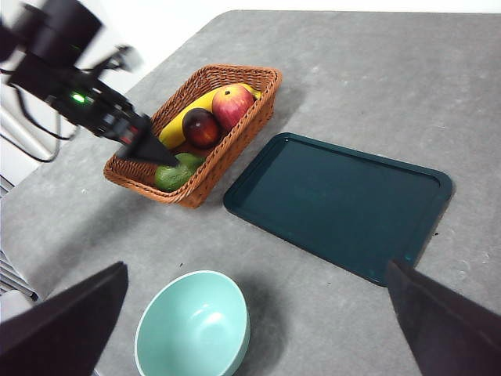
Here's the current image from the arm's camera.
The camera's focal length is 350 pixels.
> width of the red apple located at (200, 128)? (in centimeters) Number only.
5.7
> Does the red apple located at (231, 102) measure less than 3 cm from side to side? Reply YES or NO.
NO.
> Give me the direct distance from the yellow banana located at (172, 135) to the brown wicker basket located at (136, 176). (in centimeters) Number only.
9.0
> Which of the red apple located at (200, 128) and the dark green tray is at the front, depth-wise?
dark green tray
